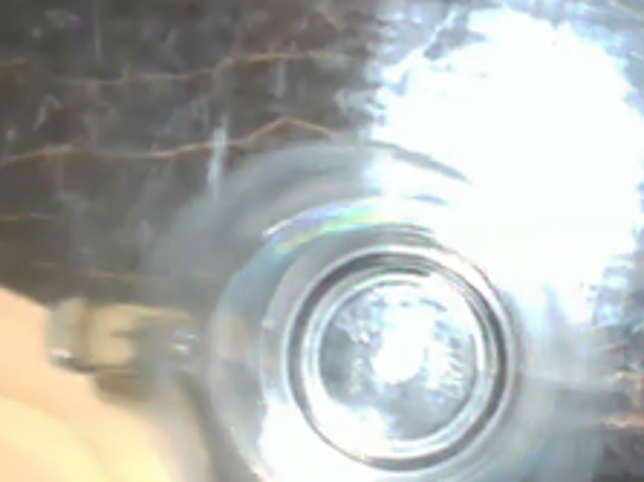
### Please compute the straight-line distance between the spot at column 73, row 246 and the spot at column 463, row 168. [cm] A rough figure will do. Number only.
12

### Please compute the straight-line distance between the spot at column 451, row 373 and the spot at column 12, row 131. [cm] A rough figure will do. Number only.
15

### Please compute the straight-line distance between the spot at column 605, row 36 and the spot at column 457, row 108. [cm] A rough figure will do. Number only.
5

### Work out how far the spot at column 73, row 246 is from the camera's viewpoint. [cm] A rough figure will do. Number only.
40

